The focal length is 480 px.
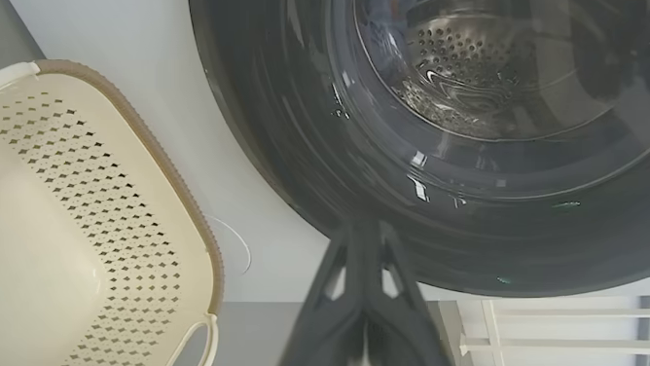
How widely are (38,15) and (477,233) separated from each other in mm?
426

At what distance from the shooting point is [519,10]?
0.333 meters

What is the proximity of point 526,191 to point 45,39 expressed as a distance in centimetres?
44.8

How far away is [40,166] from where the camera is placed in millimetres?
455

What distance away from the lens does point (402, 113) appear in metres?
0.403

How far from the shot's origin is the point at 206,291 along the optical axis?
48.3cm

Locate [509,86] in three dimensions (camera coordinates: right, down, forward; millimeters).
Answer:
(149, -78, 368)

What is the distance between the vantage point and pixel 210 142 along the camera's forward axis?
1.516 feet

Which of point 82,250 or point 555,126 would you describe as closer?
point 555,126

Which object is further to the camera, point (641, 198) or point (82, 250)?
point (82, 250)

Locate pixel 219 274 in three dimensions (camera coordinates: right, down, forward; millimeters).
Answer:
(-102, 89, 486)

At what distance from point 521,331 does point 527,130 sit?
1.434 meters

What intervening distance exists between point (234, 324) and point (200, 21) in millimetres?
494

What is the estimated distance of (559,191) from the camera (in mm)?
376

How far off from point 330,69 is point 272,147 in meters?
0.077

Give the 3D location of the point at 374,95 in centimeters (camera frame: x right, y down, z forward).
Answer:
(4.1, -7.3, 39.5)

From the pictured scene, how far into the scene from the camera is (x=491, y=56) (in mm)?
360

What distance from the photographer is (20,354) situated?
0.443 meters

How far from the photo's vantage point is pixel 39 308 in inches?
18.28

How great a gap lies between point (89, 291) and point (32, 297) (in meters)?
0.054
